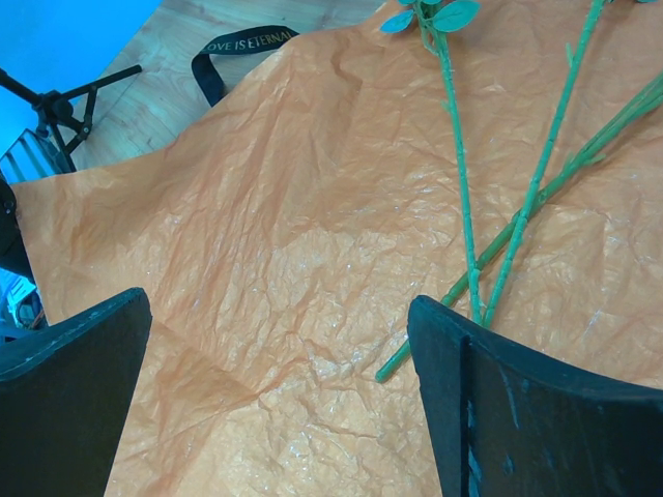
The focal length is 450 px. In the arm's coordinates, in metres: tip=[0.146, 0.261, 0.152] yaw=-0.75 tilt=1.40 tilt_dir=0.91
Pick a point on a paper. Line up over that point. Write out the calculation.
Paper: at (279, 225)
Where the gripper would land: (398, 379)
Gap right in the picture: about -0.076 m
Gap up in the picture: about 0.120 m
Picture right, in the arm's axes = (cos(yaw), sin(yaw)) = (cos(-0.75), sin(-0.75)) = (0.732, -0.682)
Picture up, in the arm's axes = (-sin(yaw), cos(yaw)) = (0.682, 0.732)
Move = gap right * picture right + gap up * picture up = -0.076 * (0.732, -0.682) + 0.120 * (0.682, 0.732) = (0.026, 0.140) m
New position = tip + move = (0.146, 0.261) + (0.026, 0.140) = (0.172, 0.401) m
Distance to move = sqrt(0.026^2 + 0.140^2) = 0.142 m
Already lined up (within 0.02 m)? 0.142 >= 0.02, so no
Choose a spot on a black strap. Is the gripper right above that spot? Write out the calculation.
Black strap: at (264, 38)
Where the gripper would land: (398, 379)
Gap right in the picture: about -0.093 m
Gap up in the picture: about 0.341 m
Picture right, in the arm's axes = (cos(yaw), sin(yaw)) = (cos(-0.75), sin(-0.75)) = (0.732, -0.682)
Picture up, in the arm's axes = (-sin(yaw), cos(yaw)) = (0.682, 0.732)
Move = gap right * picture right + gap up * picture up = -0.093 * (0.732, -0.682) + 0.341 * (0.682, 0.732) = (0.164, 0.313) m
New position = tip + move = (0.146, 0.261) + (0.164, 0.313) = (0.310, 0.574) m
Distance to move = sqrt(0.164^2 + 0.313^2) = 0.353 m
Lined up (within 0.02 m)? 0.353 >= 0.02, so no
